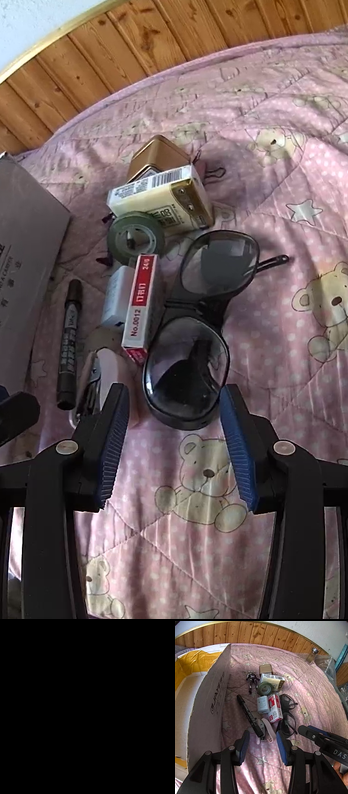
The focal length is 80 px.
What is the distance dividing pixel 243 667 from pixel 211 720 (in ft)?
0.92

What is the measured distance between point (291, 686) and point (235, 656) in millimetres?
327

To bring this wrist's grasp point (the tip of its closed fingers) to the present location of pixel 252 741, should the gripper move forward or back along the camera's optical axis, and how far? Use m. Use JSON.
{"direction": "forward", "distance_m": 0.050}

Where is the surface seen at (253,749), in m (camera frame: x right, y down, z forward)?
(-0.018, 0.095, 0.169)

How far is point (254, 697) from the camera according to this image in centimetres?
24.6

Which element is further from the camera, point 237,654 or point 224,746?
point 237,654

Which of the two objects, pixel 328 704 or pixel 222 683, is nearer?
pixel 222 683

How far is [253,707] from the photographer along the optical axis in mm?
226

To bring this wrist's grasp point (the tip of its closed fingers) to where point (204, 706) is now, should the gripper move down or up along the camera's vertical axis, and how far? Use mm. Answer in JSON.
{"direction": "up", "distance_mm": 44}

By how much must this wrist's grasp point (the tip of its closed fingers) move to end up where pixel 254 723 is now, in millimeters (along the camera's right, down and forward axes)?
(-16, -7, 41)

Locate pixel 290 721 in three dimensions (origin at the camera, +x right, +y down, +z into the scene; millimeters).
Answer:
(87, 41, 230)

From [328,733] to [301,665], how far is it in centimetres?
54.2

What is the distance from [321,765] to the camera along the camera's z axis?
4.5cm

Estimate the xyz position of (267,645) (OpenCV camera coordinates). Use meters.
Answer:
(0.045, -0.495, 0.510)

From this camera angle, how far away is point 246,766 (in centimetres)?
13.9

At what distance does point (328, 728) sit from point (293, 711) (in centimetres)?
18.7

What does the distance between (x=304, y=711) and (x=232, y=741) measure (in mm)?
250

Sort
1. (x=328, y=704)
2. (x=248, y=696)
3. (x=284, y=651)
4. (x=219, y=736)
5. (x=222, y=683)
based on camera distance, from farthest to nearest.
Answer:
(x=284, y=651) → (x=328, y=704) → (x=248, y=696) → (x=222, y=683) → (x=219, y=736)

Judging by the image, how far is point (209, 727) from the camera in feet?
0.34

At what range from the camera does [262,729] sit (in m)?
0.18

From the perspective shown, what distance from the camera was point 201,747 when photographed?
0.07m

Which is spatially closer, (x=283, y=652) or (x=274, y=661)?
(x=274, y=661)

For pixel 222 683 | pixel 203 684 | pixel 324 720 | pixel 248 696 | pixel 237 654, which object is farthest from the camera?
pixel 237 654

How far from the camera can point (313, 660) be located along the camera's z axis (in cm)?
56.2

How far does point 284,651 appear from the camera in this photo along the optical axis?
547 mm

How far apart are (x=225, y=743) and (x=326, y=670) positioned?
1127mm

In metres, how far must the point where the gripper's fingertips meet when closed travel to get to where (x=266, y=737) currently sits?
0.07
